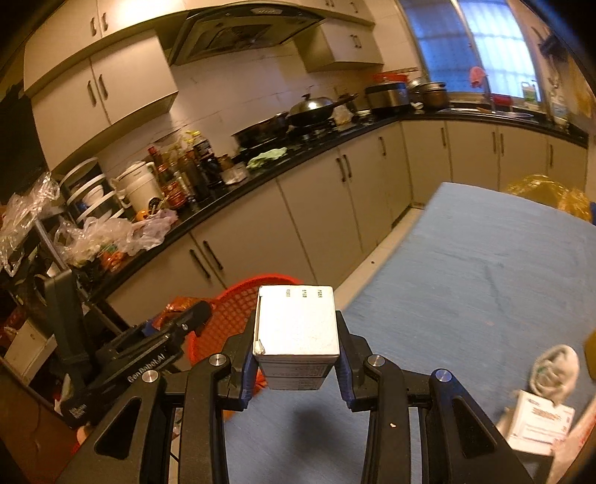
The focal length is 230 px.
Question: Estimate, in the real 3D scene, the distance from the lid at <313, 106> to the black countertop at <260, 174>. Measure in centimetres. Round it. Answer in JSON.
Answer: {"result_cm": 69}

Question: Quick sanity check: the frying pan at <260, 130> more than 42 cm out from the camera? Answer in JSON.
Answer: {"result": true}

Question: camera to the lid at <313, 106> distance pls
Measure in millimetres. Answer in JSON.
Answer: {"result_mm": 1114}

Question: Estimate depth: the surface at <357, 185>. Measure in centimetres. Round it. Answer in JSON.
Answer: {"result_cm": 117}

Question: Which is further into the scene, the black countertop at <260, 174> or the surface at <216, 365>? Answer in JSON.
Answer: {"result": "black countertop at <260, 174>"}

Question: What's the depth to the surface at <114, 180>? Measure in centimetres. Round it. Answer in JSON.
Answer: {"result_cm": 76}

